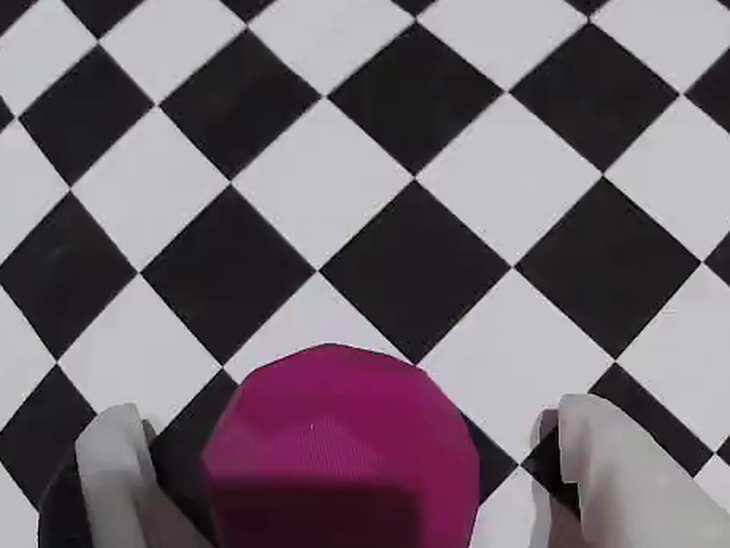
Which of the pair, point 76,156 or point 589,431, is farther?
point 76,156

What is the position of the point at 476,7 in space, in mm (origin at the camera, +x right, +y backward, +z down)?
(18, -137, -44)

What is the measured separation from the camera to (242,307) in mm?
128

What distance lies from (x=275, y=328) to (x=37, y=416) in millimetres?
43

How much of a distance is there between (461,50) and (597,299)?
45mm

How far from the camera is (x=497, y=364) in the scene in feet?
0.40

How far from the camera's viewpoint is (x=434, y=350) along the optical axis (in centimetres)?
12.3

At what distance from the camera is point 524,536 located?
11.5 cm

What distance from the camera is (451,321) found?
12.4cm

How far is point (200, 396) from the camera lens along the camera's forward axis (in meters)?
0.12

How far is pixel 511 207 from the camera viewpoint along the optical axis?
0.418ft

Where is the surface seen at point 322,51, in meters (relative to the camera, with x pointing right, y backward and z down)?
(-0.007, -0.138, -0.036)

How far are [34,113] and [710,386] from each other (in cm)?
12.1

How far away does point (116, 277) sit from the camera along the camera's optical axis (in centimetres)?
13.1

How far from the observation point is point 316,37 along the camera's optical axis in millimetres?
139

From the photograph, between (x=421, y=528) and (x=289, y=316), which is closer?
(x=421, y=528)

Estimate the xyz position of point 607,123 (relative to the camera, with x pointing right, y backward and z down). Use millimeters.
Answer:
(37, -129, -23)

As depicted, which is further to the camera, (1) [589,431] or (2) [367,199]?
(2) [367,199]

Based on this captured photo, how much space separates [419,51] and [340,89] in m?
0.01

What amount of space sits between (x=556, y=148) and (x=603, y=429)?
4.8 centimetres

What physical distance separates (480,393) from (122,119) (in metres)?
0.07
